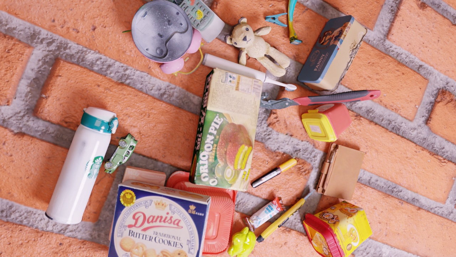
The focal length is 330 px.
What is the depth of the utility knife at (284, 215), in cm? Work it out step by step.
Edges: (256, 240), (314, 191)
Physical span across the view ≈ 18.5 cm
Span in pixels = √((314 - 256)² + (240 - 191)²) = 76 px
Depth = focal length × physical span / span in pixels = 330 × 18.5 / 76 = 80.3 cm
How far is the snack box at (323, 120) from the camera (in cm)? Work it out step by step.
Edges: (301, 121), (351, 121)
Physical span across the view ≈ 11.7 cm
Span in pixels = 351 - 301 = 50 px
Depth = focal length × physical span / span in pixels = 330 × 11.7 / 50 = 77.2 cm
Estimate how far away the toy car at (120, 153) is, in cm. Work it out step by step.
Edges: (132, 135), (109, 173)
Physical span across the view ≈ 9.0 cm
Span in pixels = √((132 - 109)² + (173 - 135)²) = 44 px
Depth = focal length × physical span / span in pixels = 330 × 9.0 / 44 = 67.5 cm
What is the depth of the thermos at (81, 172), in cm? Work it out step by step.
Edges: (104, 109), (62, 223)
Physical span across the view ≈ 23.6 cm
Span in pixels = √((104 - 62)² + (223 - 109)²) = 121 px
Depth = focal length × physical span / span in pixels = 330 × 23.6 / 121 = 64.4 cm
